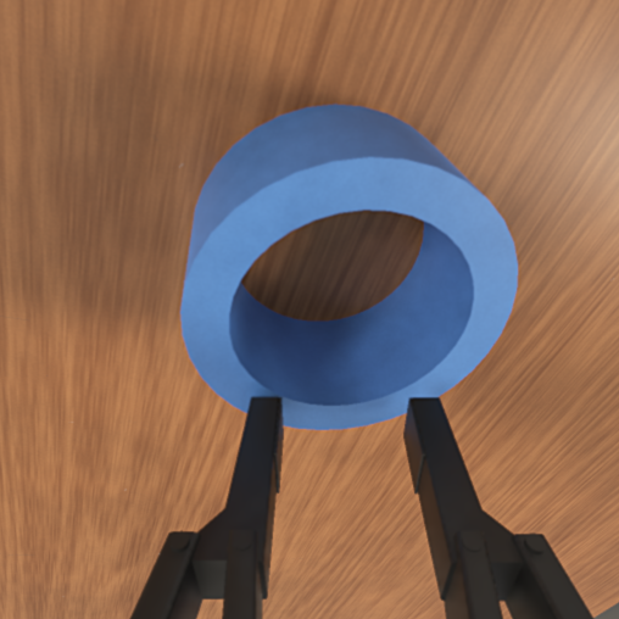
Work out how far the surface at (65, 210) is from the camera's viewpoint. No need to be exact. Approx. 6 inches
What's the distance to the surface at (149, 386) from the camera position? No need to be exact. Approx. 8 inches
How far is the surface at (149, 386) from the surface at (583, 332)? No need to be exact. Approx. 8 inches
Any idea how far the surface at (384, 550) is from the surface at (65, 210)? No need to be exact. Approx. 13 inches
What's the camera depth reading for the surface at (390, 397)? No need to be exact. Approx. 7 inches
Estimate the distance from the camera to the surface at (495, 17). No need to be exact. Approx. 6 inches
